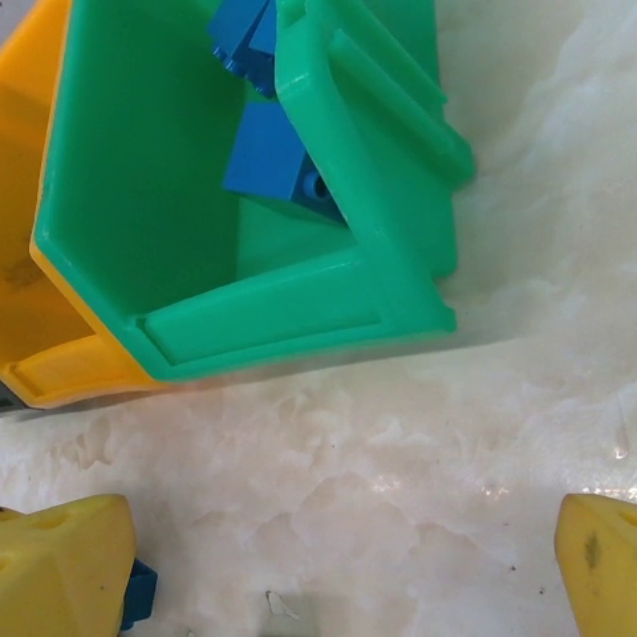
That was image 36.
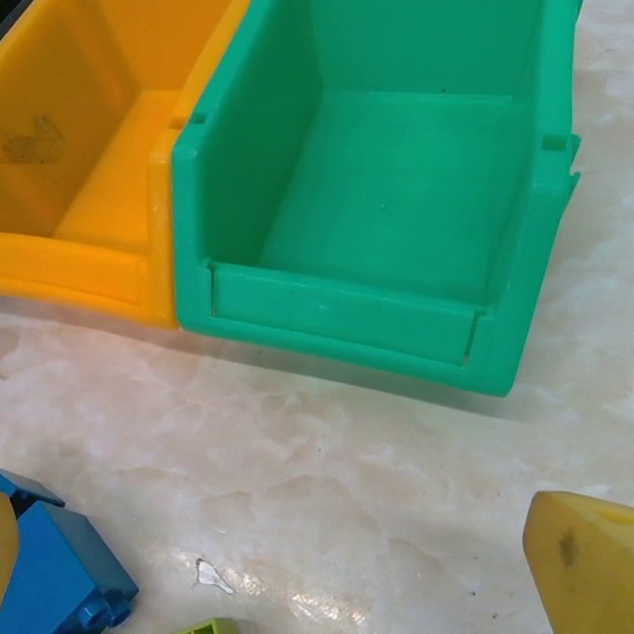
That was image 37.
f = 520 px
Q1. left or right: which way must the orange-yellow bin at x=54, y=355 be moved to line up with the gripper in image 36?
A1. Right

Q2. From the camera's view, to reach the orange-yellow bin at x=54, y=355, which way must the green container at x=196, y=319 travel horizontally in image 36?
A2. Left

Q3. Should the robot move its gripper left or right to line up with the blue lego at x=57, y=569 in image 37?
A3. Left

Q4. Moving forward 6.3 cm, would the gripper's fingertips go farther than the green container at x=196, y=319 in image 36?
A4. No

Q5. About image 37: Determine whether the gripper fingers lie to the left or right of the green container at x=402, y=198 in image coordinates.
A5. Left

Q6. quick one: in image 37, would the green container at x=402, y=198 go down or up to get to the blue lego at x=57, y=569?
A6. Down

